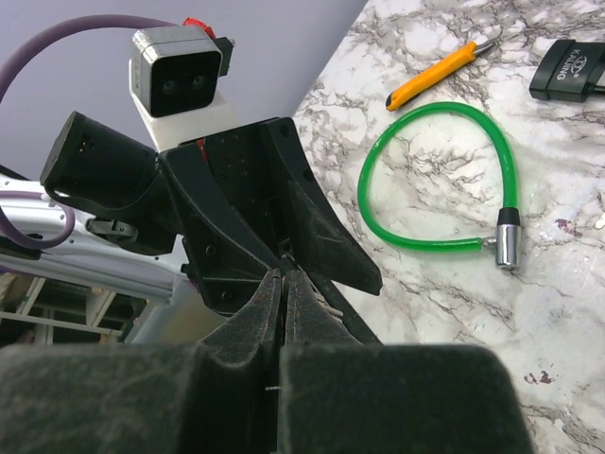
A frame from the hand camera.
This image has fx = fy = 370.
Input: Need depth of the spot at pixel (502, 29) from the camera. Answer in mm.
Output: 446
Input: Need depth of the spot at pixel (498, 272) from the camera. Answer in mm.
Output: 357
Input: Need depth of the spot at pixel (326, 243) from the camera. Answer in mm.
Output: 223
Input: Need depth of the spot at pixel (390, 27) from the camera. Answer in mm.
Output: 600
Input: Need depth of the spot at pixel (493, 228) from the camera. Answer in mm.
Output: 375
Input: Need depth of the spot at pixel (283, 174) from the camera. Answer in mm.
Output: 233
